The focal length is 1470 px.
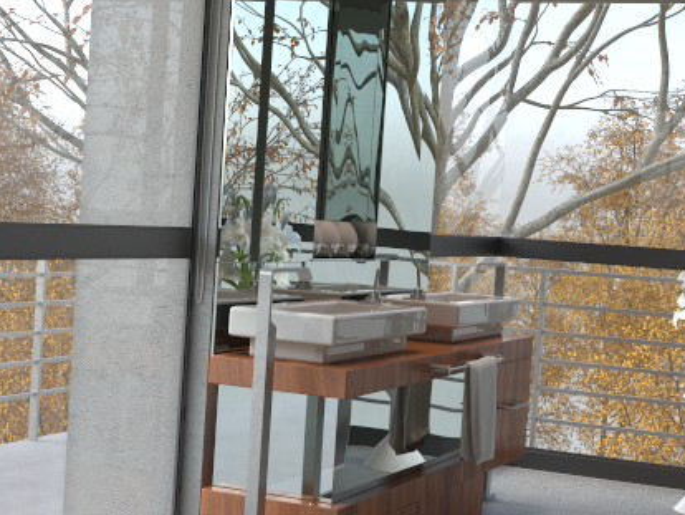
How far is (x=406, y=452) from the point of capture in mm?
4805

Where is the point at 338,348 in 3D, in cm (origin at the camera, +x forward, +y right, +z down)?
(439, -1, 27)

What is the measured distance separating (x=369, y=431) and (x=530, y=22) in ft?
55.6

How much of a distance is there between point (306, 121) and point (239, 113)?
1.44 ft

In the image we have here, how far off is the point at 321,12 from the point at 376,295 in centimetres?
96

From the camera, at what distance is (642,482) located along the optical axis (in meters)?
6.68

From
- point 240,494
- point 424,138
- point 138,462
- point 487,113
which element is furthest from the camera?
point 487,113

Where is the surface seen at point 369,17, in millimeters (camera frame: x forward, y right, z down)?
(5482, 102, -894)

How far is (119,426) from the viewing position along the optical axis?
6.45 meters

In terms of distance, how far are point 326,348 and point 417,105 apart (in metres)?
1.72

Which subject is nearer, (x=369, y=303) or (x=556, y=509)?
(x=369, y=303)

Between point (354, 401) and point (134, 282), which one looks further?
point (134, 282)

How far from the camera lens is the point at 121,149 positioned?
6858 mm

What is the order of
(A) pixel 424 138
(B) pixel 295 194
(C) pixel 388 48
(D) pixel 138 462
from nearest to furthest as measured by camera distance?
(B) pixel 295 194 < (C) pixel 388 48 < (A) pixel 424 138 < (D) pixel 138 462

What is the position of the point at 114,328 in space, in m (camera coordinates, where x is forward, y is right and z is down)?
(6.65, -1.03, 0.32)

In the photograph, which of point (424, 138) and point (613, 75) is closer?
point (424, 138)

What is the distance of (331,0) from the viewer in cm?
552

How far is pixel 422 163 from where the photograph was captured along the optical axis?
19.4 ft

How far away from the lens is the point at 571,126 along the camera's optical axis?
29.8 feet

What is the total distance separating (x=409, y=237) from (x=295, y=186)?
107cm

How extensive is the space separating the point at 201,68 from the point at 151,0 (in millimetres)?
3005

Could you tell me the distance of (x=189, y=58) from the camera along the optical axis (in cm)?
711

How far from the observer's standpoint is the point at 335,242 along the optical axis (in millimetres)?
5250
